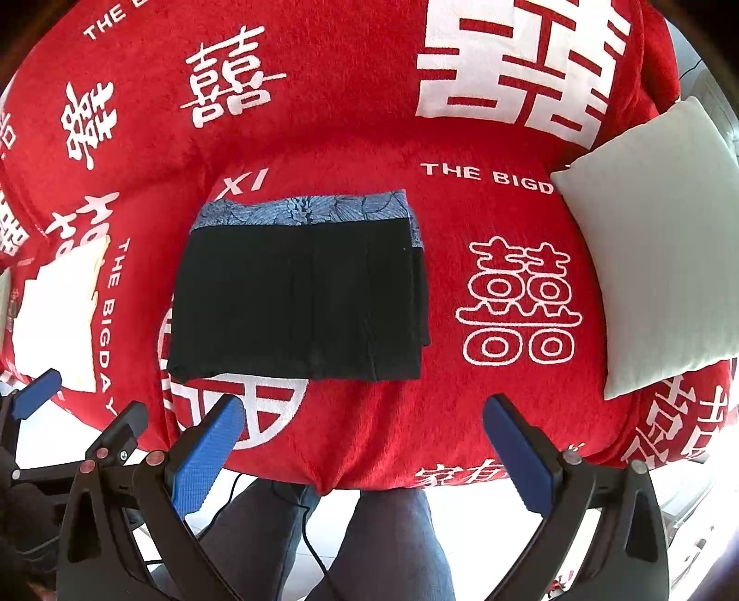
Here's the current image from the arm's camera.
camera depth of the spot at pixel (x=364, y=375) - 0.261 m
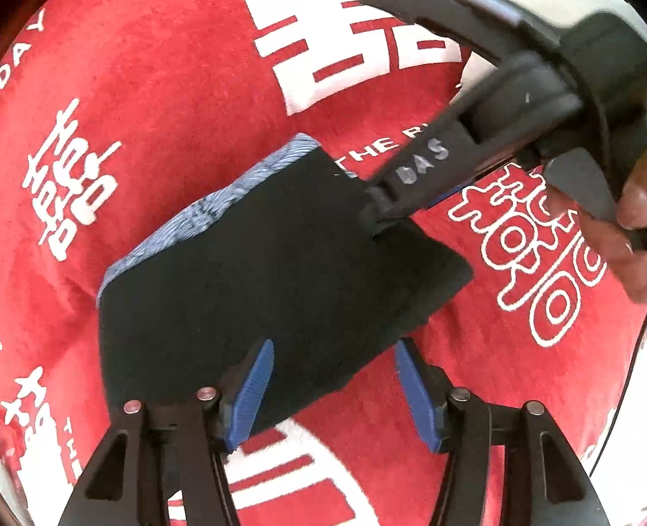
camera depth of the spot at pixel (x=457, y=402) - 0.066 m
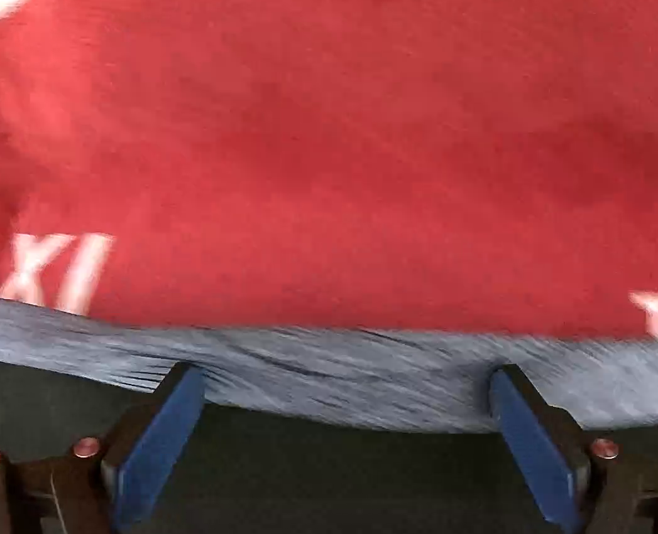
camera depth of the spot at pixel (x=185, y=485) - 0.122 m
